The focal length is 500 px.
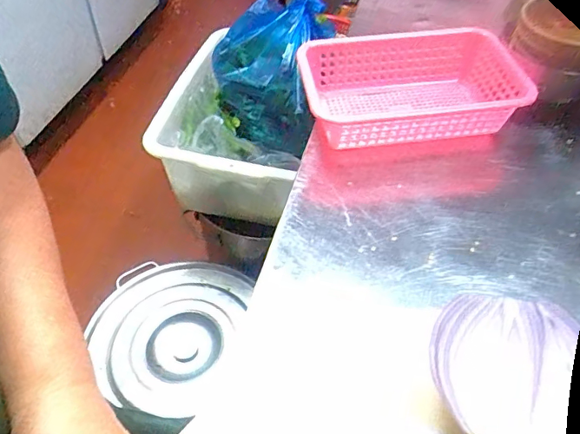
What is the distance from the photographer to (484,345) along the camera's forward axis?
27.8 centimetres

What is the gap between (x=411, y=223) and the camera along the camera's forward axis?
19.68 inches

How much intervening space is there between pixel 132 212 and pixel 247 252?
0.977 feet

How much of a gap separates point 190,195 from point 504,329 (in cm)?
87.7

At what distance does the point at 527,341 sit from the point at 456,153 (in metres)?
0.323

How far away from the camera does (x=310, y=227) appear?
0.503 m

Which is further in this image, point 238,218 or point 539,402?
point 238,218

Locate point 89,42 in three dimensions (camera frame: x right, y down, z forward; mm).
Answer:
(-729, -637, 1805)

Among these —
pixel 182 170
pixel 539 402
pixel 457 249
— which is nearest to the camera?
pixel 539 402

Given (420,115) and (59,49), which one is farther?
(59,49)

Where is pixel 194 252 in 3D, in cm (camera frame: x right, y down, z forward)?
(-22.5, 8.3, 116.4)

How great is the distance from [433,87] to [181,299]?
0.771 metres

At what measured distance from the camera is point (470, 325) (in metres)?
0.284

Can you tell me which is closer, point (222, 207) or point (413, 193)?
point (413, 193)

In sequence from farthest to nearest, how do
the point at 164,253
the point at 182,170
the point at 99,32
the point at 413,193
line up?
the point at 99,32 → the point at 164,253 → the point at 182,170 → the point at 413,193

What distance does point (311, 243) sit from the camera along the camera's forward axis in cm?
49.1

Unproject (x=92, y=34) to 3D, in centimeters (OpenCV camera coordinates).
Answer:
(-71.3, -66.0, 178.8)

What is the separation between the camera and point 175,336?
3.511ft

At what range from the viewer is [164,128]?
102.9 centimetres

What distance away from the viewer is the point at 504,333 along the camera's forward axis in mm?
279

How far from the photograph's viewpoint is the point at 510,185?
53.2 centimetres

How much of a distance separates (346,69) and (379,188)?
17.9cm

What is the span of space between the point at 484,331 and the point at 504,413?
44 mm
